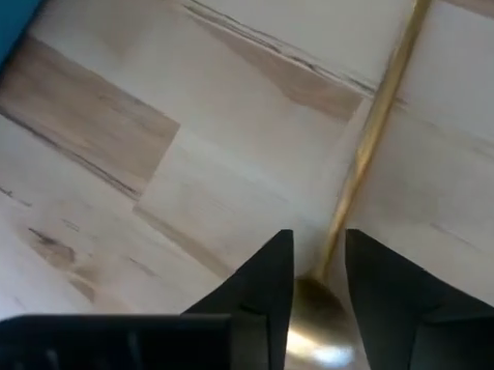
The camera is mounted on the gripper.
1. The gold spoon within 4.7 centimeters of the fingers' ends?
1) Yes
2) No
1) Yes
